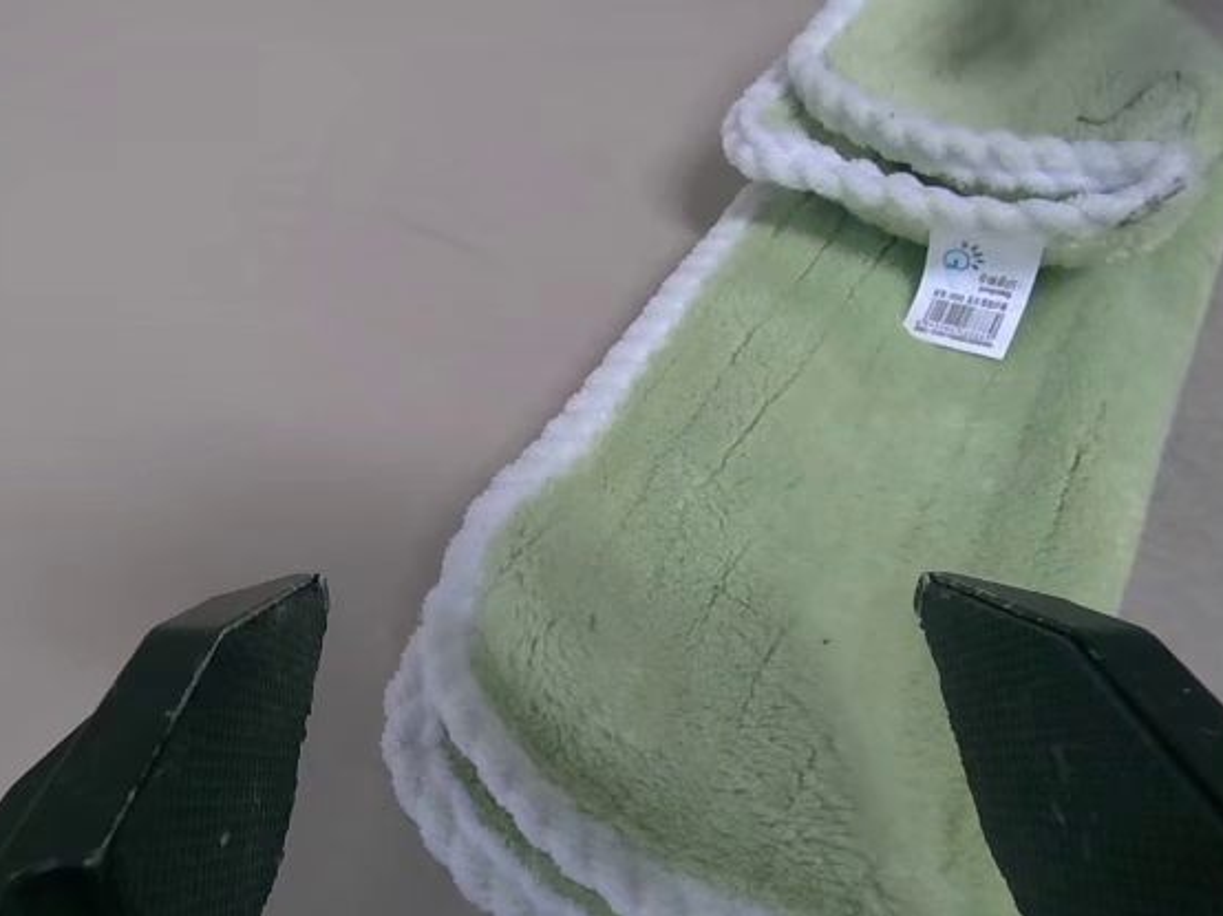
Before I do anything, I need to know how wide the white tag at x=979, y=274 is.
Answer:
2.2 cm wide.
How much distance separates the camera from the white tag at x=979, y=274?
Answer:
Around 18.8 cm.
